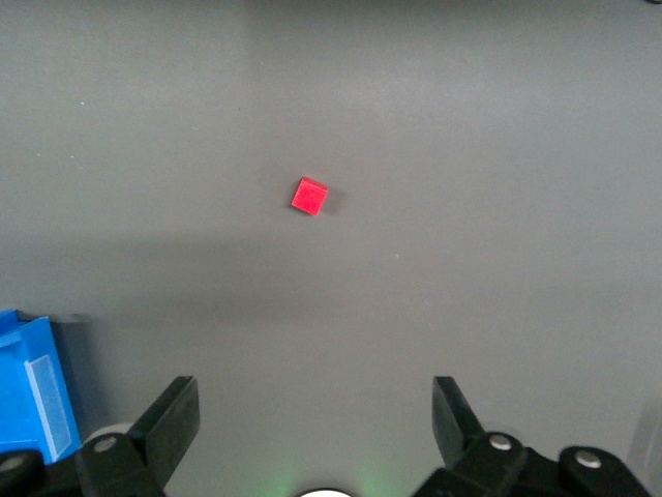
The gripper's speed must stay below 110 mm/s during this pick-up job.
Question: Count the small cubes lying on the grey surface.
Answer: One cube

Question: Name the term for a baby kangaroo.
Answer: A joey

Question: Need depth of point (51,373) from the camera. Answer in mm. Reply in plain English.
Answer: Roughly 552 millimetres.

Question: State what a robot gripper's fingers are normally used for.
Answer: They are normally used to grasp and hold objects so they can be moved.

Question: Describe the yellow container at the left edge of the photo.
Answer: The container-like object at the left edge is blue, not yellow, with a pale strip on its side.

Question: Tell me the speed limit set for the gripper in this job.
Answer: The gripper must stay below 110 mm/s.

